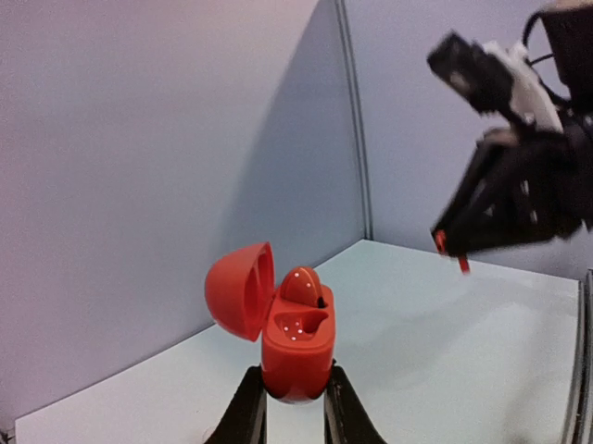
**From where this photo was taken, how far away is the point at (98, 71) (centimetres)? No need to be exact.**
45 centimetres

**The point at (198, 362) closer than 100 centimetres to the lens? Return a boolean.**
true

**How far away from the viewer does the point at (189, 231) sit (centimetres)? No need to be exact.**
63 centimetres

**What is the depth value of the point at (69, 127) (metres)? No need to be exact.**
0.43 metres

